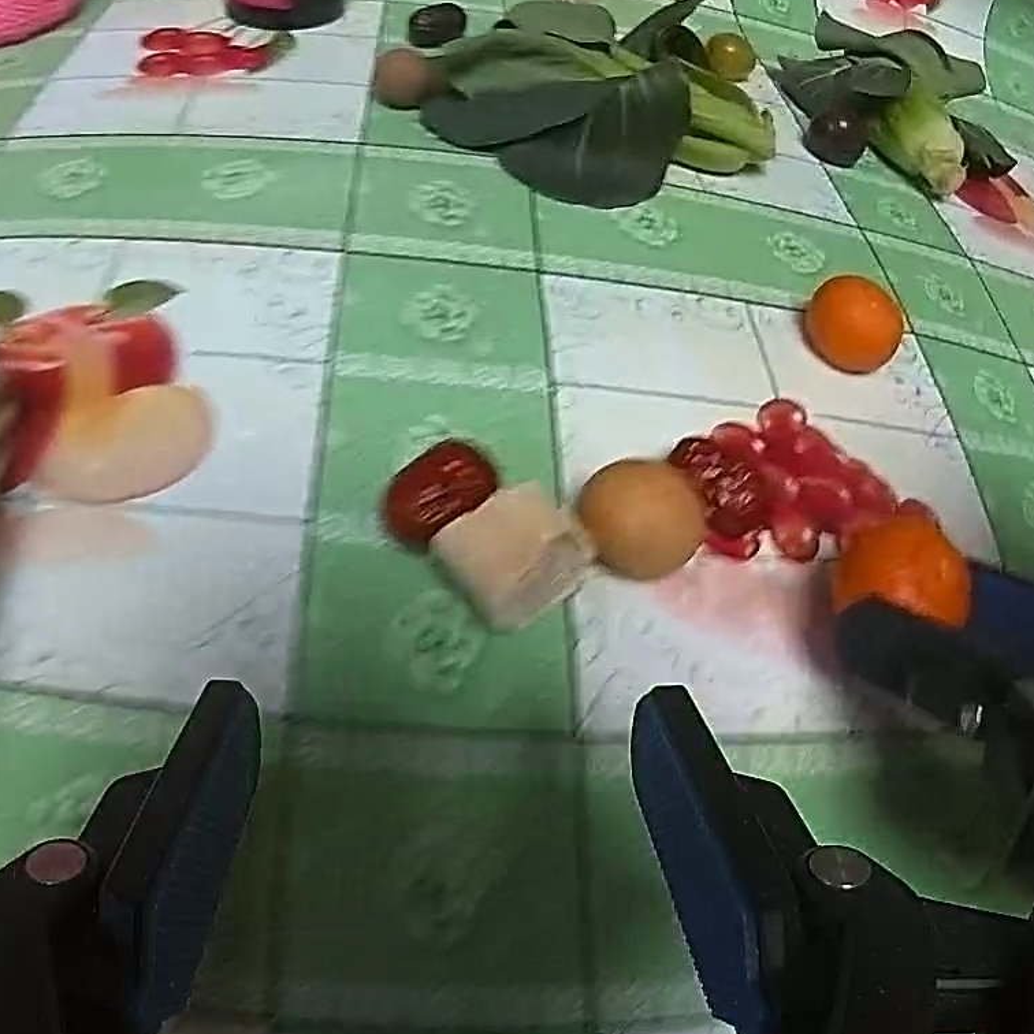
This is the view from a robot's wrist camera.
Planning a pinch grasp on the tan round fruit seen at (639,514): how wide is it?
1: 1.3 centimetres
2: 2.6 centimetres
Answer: 2
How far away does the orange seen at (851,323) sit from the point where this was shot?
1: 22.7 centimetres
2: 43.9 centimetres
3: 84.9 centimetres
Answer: 1
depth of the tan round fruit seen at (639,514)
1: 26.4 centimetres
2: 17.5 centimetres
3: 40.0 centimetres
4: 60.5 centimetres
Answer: 2
